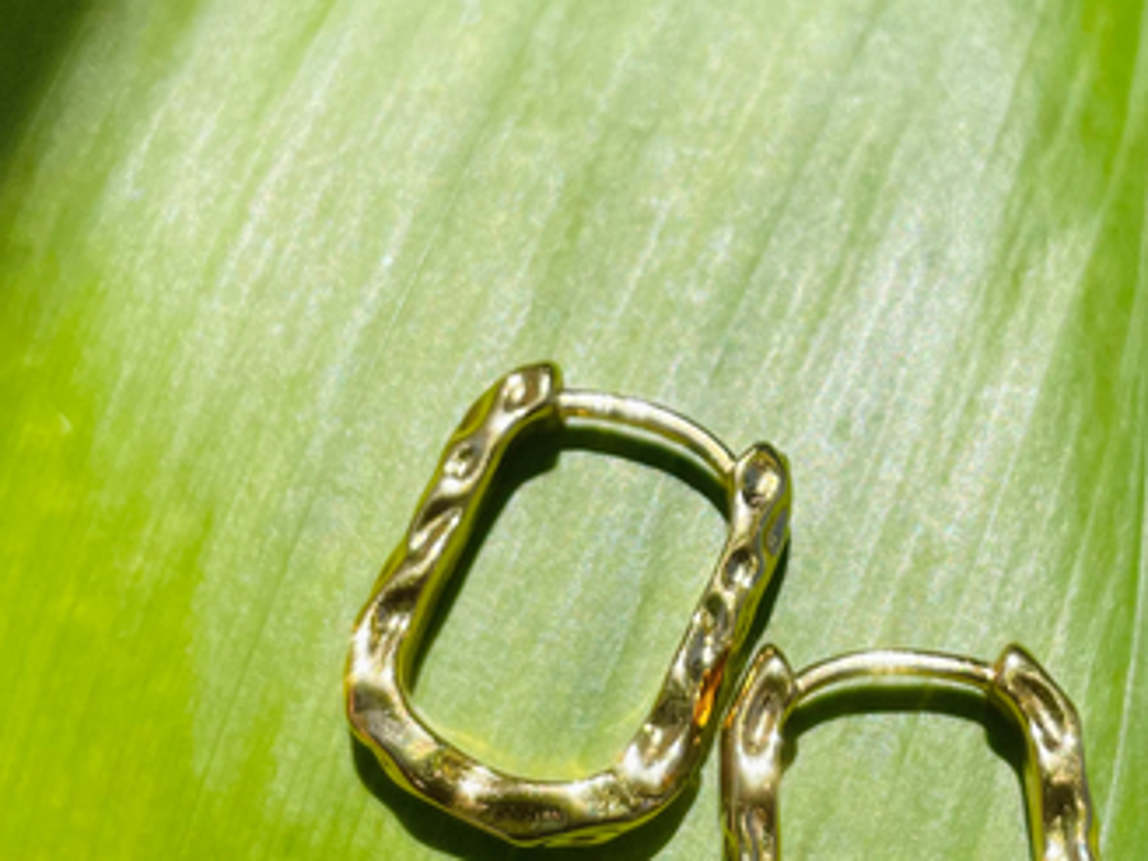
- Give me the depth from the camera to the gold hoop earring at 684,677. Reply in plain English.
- The camera is separated from the gold hoop earring at 684,677 by 7.8cm.
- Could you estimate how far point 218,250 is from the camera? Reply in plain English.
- The picture puts point 218,250 at a depth of 7.8cm.
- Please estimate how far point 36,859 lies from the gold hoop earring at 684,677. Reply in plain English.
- Measured in 3D, the distance from point 36,859 to the gold hoop earring at 684,677 is 2.3cm.
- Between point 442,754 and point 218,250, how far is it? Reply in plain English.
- As the crow flies, point 218,250 to point 442,754 is 2.0cm.
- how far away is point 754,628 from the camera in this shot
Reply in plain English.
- The distance between the lens and point 754,628 is 7.9cm.
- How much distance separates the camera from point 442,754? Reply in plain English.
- Point 442,754 is at a depth of 7.5cm.
